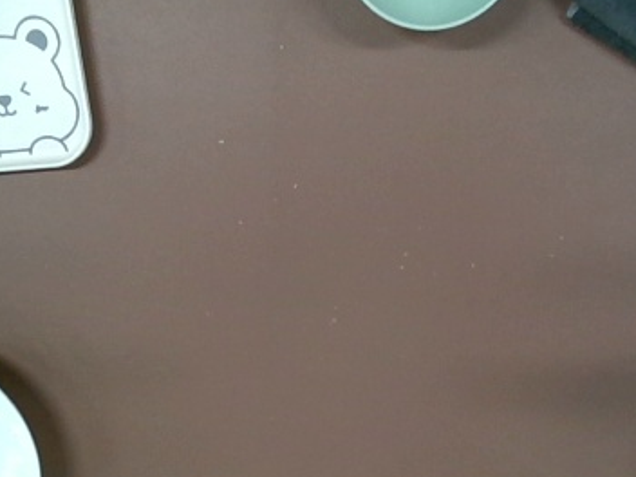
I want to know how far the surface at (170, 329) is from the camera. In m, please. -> 0.583m
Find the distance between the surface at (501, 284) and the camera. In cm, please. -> 54.3cm
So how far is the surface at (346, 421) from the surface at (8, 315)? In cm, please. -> 30.2cm
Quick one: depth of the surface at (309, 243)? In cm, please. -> 55.5cm
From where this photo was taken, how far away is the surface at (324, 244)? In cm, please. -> 55.4cm
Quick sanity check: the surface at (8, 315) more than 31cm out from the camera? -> yes
